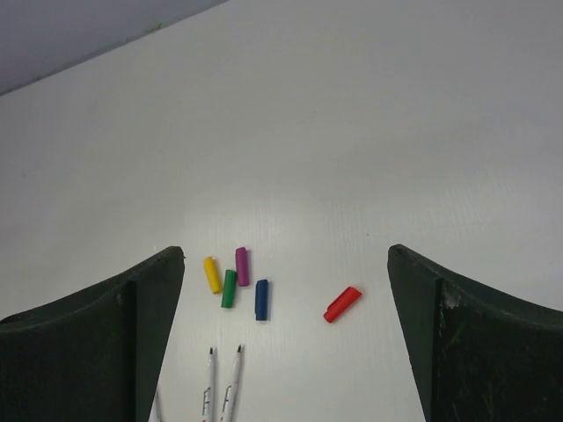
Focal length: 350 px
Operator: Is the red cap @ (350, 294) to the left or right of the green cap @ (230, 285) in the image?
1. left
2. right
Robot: 2.
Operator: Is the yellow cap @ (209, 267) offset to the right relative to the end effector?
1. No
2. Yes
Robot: 1.
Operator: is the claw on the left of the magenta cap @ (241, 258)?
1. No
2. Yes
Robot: 1.
